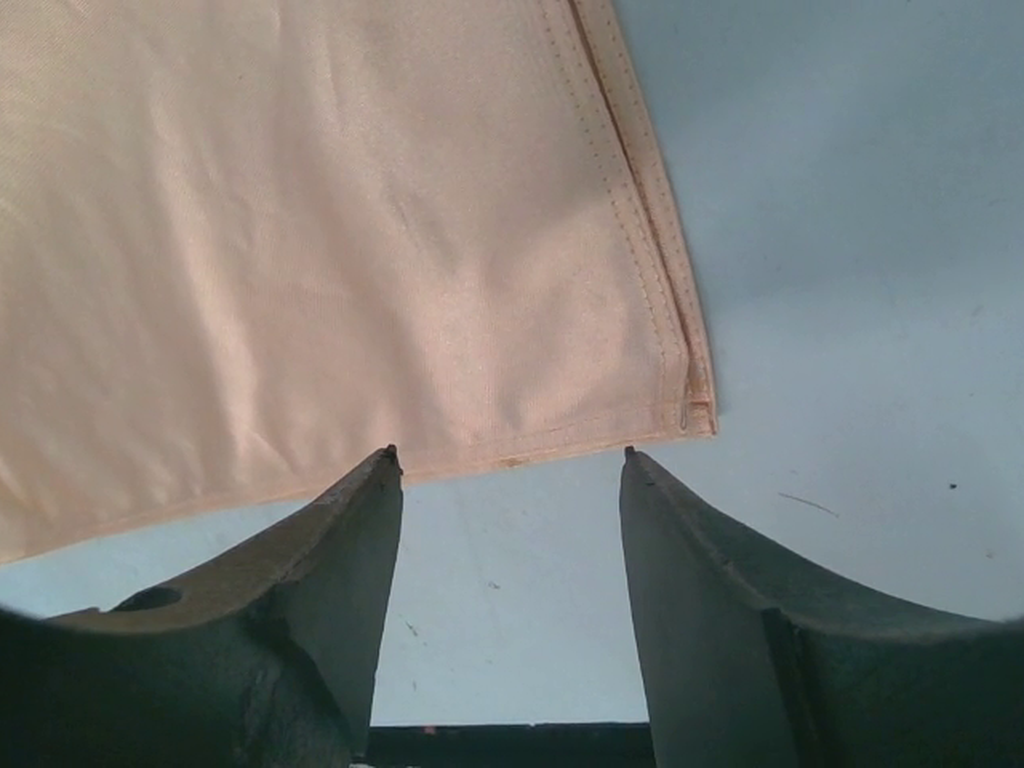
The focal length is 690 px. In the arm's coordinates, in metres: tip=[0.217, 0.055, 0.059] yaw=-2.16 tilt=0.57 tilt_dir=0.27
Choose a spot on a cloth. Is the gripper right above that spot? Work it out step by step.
Cloth: pixel (258, 239)
Going straight down, the gripper lands at: (590, 363)
Offset right in the picture ≈ -0.112 m
Offset up in the picture ≈ 0.019 m
Picture right, in the arm's axes = (cos(yaw), sin(yaw)) = (cos(-2.16), sin(-2.16)) = (-0.556, -0.831)
Picture up, in the arm's axes = (-sin(yaw), cos(yaw)) = (0.831, -0.556)
Move = offset right × picture right + offset up × picture up = -0.112 × (-0.556, -0.831) + 0.019 × (0.831, -0.556) = (0.078, 0.083) m
Target = tip + move = (0.217, 0.055) + (0.078, 0.083) = (0.295, 0.138) m
Length of the move = √(0.078² + 0.083²) = 0.114 m
Lined up (within 0.02 m)? 0.114 ≥ 0.02, so no
